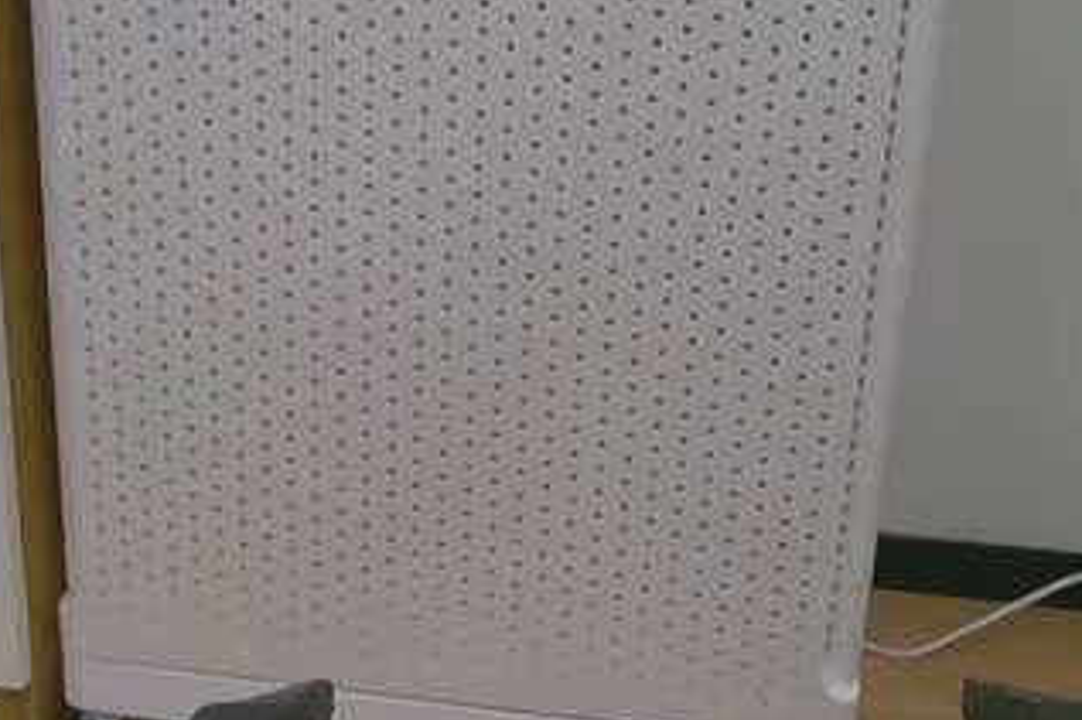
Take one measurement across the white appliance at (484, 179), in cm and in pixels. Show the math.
True size: about 54.1 cm
Endpoints: (46, 179), (916, 179)
Size in the image = 916 - 46 = 870 px
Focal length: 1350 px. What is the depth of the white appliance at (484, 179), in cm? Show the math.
Distance = focal length * true size / size in the image = 1350 * 54.1 / 870 = 83.9 cm
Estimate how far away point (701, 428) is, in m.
0.85
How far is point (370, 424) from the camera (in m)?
0.88
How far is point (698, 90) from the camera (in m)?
0.79
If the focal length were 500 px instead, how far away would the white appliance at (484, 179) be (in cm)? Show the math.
Distance = focal length * true size / size in the image = 500 * 54.1 / 870 = 31.1 cm
